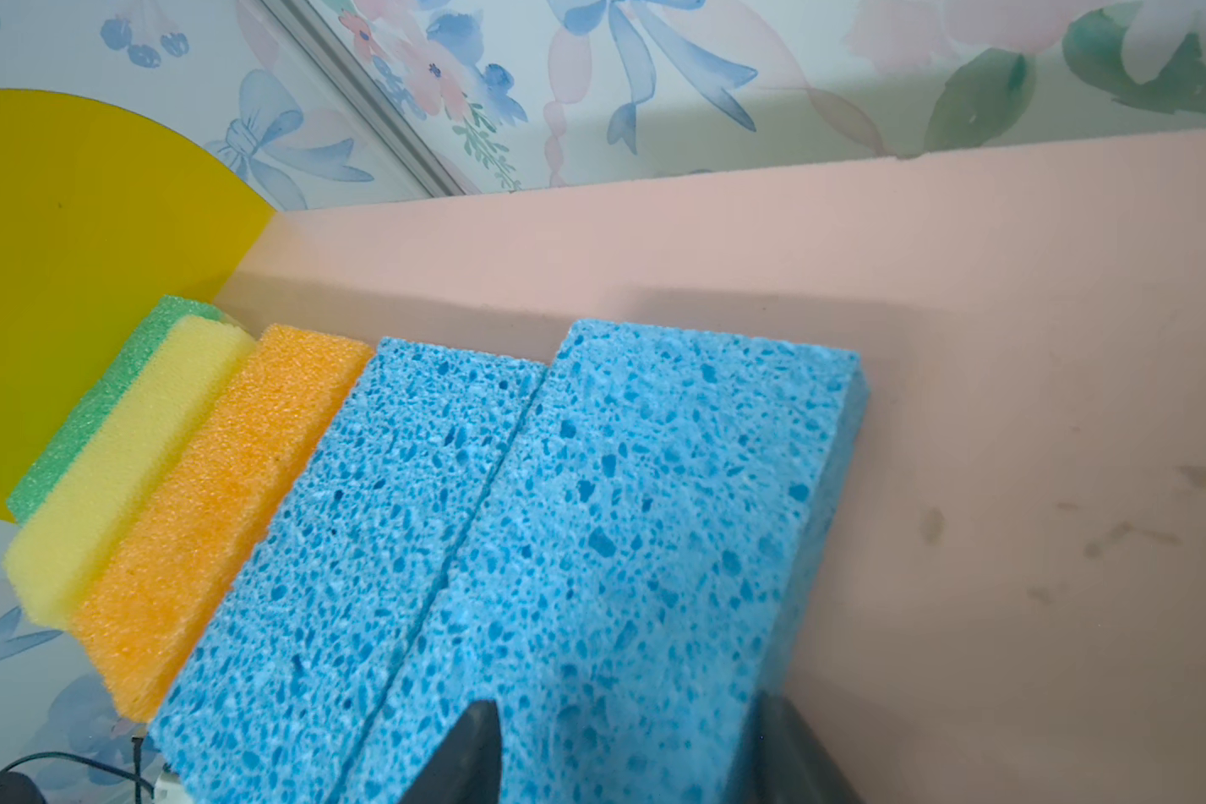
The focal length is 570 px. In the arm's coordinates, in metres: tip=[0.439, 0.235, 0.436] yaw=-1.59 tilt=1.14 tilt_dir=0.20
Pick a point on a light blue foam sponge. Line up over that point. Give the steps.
Light blue foam sponge: at (633, 568)
Spot straight below the gripper: (625, 731)
Gap right in the picture ≈ 0.002 m
Gap up in the picture ≈ 0.026 m
Picture right, in the arm's axes = (cos(yaw), sin(yaw)) = (cos(-1.59), sin(-1.59)) = (-0.019, -1.000)
Picture up, in the arm's axes = (-sin(yaw), cos(yaw)) = (1.000, -0.019)
Move = gap right × picture right + gap up × picture up = 0.002 × (-0.019, -1.000) + 0.026 × (1.000, -0.019) = (0.026, -0.002) m
New position = tip + move = (0.439, 0.235) + (0.026, -0.002) = (0.465, 0.233) m
Distance to move = √(0.026² + (-0.002)²) = 0.026 m
Lined up to begin with (within 0.02 m)? 0.026 ≥ 0.02, so no
